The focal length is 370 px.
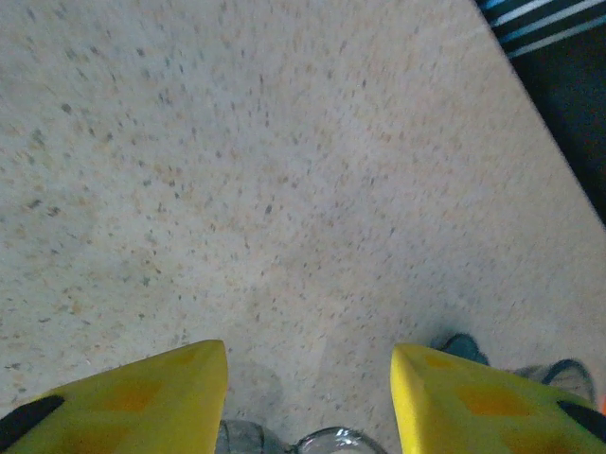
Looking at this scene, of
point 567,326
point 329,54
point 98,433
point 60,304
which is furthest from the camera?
point 567,326

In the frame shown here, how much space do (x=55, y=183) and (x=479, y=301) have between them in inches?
12.12

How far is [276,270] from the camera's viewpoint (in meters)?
0.200

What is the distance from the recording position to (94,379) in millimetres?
69

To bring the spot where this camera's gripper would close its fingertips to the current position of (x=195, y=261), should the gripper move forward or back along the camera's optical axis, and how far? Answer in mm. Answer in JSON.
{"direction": "forward", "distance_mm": 82}

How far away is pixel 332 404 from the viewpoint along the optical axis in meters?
0.223

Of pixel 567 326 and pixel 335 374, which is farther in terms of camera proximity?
pixel 567 326

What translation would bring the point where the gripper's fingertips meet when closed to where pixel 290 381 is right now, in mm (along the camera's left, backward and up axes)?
(8, -113, -53)

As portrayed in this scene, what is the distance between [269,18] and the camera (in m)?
0.195

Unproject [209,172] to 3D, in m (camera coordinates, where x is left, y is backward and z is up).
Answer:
(0.045, -0.179, 0.026)

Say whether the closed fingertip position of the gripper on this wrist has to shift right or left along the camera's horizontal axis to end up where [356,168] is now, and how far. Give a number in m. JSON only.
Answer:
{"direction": "right", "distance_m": 0.032}

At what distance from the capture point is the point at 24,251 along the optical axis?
139 millimetres

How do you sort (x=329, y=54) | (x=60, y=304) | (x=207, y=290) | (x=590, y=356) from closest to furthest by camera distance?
(x=60, y=304)
(x=207, y=290)
(x=329, y=54)
(x=590, y=356)

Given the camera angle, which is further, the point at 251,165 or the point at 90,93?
the point at 251,165

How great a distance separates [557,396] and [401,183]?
0.659ft

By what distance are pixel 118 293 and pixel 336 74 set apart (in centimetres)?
16.9

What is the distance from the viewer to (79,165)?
0.487ft

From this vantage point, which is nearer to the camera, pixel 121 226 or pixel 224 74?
pixel 121 226

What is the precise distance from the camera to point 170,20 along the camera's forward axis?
167 millimetres

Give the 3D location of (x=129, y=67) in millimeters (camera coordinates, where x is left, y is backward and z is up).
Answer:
(75, -158, 69)

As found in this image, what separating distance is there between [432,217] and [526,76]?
0.661ft

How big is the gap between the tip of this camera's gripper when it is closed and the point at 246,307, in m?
0.103

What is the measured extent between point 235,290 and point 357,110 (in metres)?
0.133

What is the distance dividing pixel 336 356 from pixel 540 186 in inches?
11.29

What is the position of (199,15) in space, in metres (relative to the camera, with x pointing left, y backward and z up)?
(0.050, -0.175, 0.101)

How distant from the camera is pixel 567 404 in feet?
0.201

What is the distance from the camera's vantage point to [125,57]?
157mm
